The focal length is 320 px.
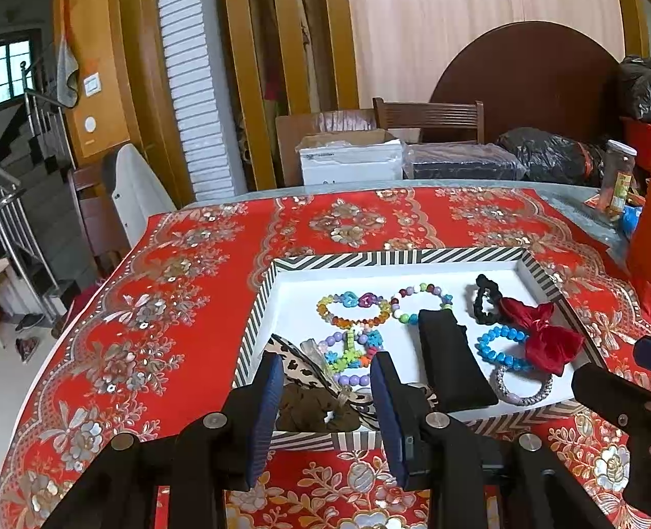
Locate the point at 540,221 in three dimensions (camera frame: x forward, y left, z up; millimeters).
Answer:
(488, -401, 86)

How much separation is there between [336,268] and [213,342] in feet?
0.56

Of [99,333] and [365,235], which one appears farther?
[365,235]

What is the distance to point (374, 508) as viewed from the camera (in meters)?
0.17

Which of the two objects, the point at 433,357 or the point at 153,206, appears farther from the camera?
the point at 153,206

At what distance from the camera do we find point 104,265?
120.1 cm

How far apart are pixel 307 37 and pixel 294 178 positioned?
1.930ft

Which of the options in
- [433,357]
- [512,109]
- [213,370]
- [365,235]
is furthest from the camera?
[512,109]

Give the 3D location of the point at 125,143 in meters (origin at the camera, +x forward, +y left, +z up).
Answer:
(0.982, 0.775, 0.482)

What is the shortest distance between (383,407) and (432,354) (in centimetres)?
17.6

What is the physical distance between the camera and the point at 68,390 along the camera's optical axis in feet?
0.88

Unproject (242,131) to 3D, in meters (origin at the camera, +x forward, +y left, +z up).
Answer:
(1.234, 0.355, 0.570)

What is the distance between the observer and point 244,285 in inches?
16.25

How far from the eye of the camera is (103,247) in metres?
1.12

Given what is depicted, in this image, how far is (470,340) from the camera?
0.29 metres

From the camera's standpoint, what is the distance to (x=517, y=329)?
28.2 cm

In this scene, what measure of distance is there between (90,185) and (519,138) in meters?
1.59

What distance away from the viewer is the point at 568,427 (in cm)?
18.5

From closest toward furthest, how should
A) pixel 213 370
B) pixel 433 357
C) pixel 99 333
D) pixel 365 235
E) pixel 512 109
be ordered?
pixel 433 357 < pixel 213 370 < pixel 99 333 < pixel 365 235 < pixel 512 109

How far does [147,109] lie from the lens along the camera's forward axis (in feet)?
3.22

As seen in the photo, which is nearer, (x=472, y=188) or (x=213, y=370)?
(x=213, y=370)

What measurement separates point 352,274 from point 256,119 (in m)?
0.92

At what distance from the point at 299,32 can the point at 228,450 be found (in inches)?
46.77
